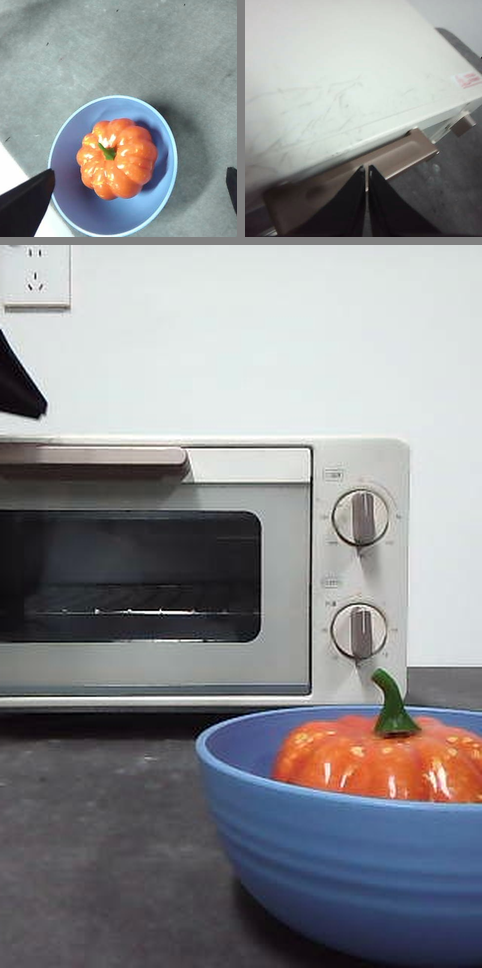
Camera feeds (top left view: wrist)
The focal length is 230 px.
Operator: What's the distance from my viewpoint to the pumpkin at (x=117, y=158)? Roughly is fine.
Robot: About 220 mm
Operator: Would you say the surface at (x=150, y=123) or the surface at (x=15, y=236) is farther from the camera?
Robot: The surface at (x=150, y=123)
Operator: Need depth of the surface at (x=215, y=26) from the camera. Roughly is fine.
Robot: About 280 mm
Operator: Judging by depth only, is the surface at (x=176, y=58) nearer to the viewer than the surface at (x=173, y=221)?
Robot: No
Operator: Please compute the straight-line distance between the pumpkin at (x=117, y=158) and the surface at (x=15, y=236). Roughly is fine.
Robot: About 130 mm
Operator: From the camera, how far is the surface at (x=210, y=183)? Roughly is fine.
Robot: About 236 mm
Operator: The surface at (x=63, y=6): less than 500 mm from camera?
Robot: Yes
Operator: how far away is the surface at (x=210, y=183) from the surface at (x=176, y=58)
Roughly is fine.
Robot: About 155 mm
